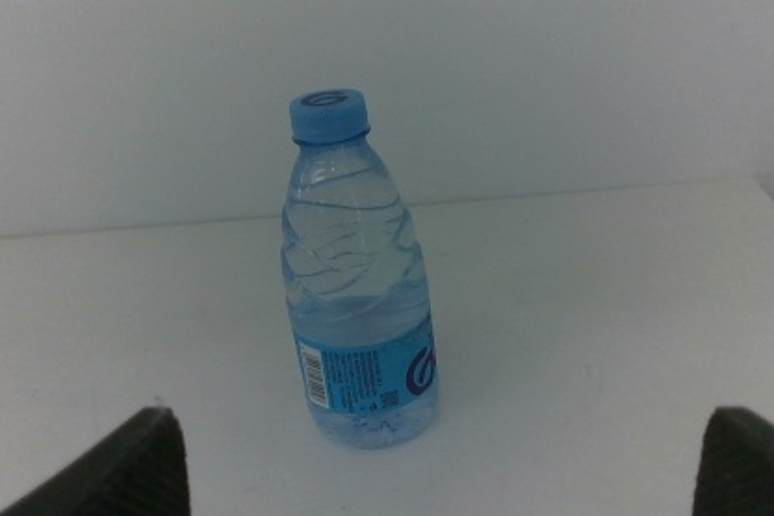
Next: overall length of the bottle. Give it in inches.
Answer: 6 inches
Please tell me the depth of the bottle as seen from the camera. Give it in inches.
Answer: 14 inches
